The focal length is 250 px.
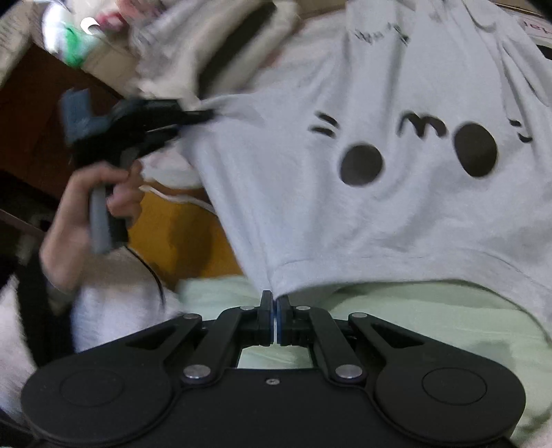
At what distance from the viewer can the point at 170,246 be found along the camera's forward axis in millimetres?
411

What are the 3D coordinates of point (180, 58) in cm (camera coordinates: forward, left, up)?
(35.7, 16.0, 32.6)

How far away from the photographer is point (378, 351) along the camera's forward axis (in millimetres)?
65

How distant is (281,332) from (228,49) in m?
0.511

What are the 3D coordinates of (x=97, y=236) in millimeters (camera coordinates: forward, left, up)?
(203, 162, 3)

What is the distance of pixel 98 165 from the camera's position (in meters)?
0.208

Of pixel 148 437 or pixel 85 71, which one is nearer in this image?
pixel 148 437

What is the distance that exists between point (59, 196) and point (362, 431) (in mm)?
830

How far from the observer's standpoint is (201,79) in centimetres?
38.4

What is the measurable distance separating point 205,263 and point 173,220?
0.139 m

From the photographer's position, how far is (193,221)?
39.9 centimetres

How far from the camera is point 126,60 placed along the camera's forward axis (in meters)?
0.692

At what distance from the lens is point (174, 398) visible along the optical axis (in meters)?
0.047

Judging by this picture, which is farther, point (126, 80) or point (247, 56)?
point (126, 80)

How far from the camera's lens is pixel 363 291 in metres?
0.184

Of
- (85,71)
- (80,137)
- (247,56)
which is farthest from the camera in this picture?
(85,71)

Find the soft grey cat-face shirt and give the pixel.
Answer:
(362, 213)

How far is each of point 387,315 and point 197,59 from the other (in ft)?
1.540
